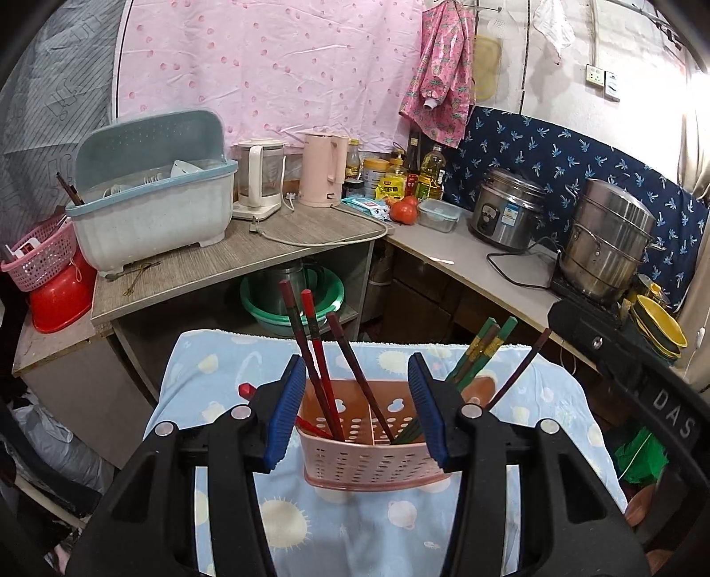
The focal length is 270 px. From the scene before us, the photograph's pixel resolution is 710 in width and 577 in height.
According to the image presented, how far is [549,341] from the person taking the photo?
544 millimetres

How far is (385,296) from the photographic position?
3.512 feet

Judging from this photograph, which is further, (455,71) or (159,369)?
(455,71)

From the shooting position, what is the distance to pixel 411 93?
89.7 centimetres

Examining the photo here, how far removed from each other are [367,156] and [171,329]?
1.039 meters

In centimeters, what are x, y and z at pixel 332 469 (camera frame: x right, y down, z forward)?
(-2.2, 17.4, 22.1)

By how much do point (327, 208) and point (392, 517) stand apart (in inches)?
32.74

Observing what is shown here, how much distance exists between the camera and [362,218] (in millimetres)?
828

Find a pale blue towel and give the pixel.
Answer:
(355,528)

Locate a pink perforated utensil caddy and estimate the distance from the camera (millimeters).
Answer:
(370, 457), 194 millimeters

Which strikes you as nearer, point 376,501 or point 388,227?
point 376,501

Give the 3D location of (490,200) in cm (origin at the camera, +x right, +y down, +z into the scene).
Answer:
(45.3, -29.5, 81.1)

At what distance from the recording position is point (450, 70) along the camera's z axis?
0.811 metres

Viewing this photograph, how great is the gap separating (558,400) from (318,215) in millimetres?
764

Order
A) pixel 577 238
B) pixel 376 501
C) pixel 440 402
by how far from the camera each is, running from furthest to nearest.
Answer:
pixel 577 238 → pixel 376 501 → pixel 440 402

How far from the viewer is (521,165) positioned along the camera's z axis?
2.968 ft

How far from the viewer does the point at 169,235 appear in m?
0.474

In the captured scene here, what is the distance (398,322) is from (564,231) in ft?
2.661

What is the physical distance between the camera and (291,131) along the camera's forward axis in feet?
2.619
